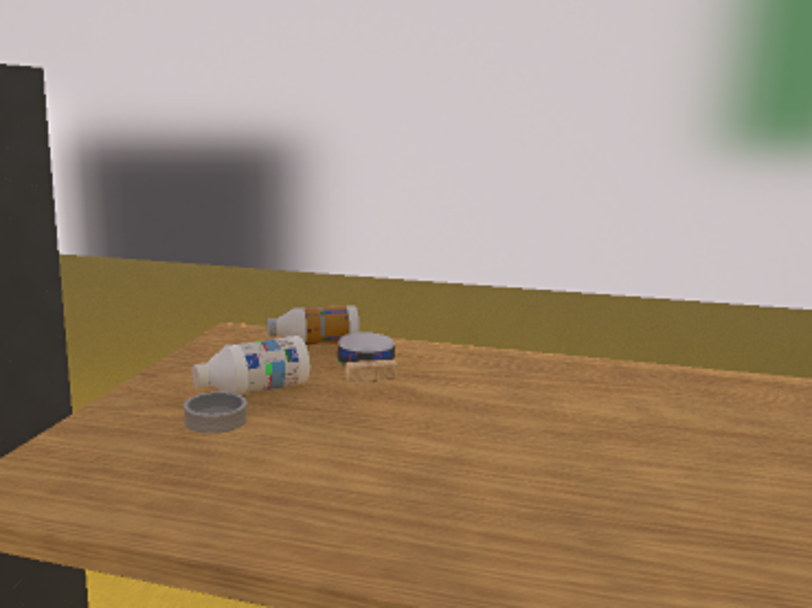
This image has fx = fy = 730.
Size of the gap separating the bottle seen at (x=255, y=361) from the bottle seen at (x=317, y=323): 11 centimetres
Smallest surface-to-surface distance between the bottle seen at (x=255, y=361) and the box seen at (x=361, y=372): 6 centimetres
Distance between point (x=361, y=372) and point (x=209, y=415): 25 centimetres
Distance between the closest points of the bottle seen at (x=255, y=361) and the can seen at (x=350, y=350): 8 centimetres
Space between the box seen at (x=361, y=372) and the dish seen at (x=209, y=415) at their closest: 17 centimetres
